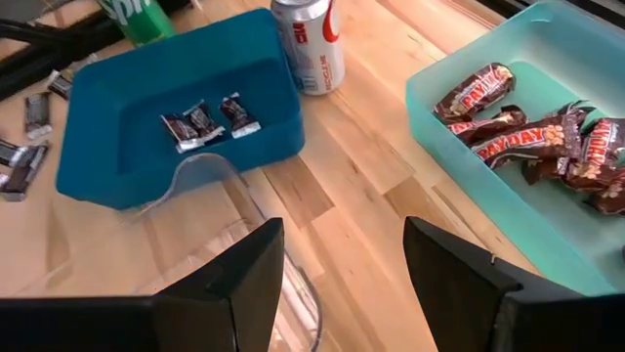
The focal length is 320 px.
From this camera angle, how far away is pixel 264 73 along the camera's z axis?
0.42 meters

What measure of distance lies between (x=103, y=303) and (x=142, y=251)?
0.35 meters

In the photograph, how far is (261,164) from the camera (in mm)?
352

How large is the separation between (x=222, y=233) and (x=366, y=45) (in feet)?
0.98

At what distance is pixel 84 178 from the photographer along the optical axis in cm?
33.2

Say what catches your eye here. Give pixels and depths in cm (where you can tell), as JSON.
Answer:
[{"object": "green tray", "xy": [431, 103]}, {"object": "blue tray", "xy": [106, 146], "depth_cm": 38.7}, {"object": "silver can", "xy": [308, 44], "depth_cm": 31.6}, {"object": "green can", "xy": [137, 15], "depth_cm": 41.4}]

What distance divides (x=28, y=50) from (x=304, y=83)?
48.6 cm

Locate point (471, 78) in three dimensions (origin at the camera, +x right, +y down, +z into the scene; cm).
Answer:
(15.5, -10.0, 32.4)

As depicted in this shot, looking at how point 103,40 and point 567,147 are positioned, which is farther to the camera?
point 103,40

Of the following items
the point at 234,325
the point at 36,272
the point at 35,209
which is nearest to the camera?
the point at 234,325

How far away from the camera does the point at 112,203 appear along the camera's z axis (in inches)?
13.35

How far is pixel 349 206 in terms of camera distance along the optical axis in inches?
12.57

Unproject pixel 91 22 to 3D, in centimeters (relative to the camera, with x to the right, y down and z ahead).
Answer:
(-37.8, -25.3, 51.9)

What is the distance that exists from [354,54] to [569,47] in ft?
0.76

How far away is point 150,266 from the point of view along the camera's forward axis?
1.061 feet

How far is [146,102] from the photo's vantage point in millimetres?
436

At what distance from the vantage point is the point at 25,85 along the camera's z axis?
49.5 cm

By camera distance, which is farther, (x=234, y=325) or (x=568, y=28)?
(x=568, y=28)
